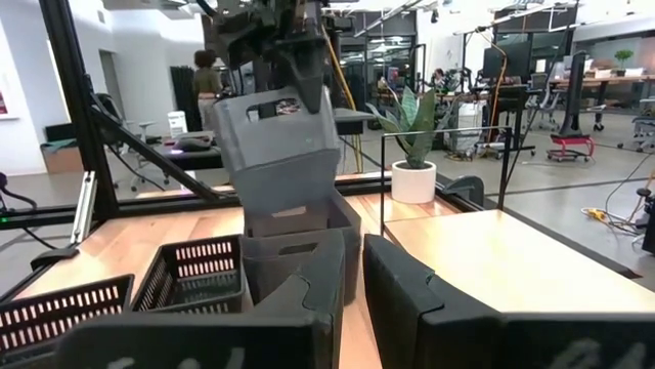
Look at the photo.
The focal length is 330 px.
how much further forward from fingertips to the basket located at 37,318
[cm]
19.3 centimetres
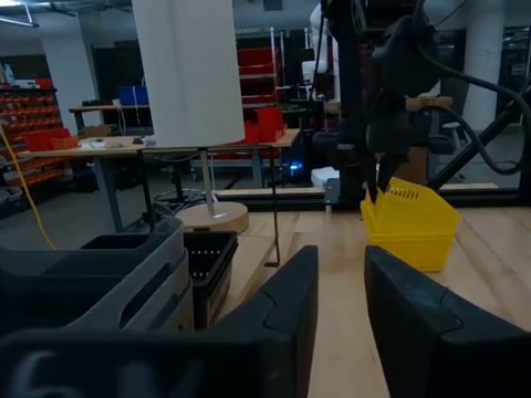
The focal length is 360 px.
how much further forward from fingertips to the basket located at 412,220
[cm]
36.9 centimetres
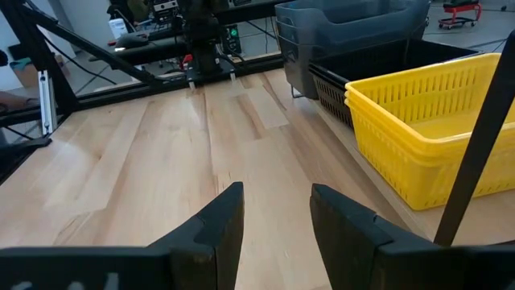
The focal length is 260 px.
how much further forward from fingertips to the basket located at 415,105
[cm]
17.2 centimetres
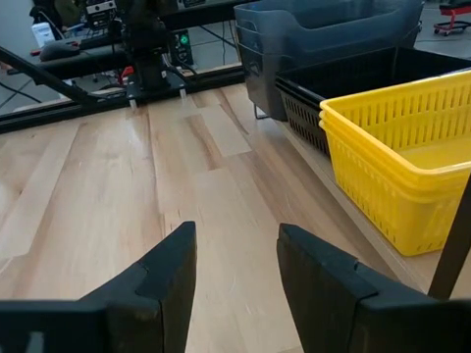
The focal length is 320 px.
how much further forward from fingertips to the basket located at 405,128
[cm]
17.0 centimetres
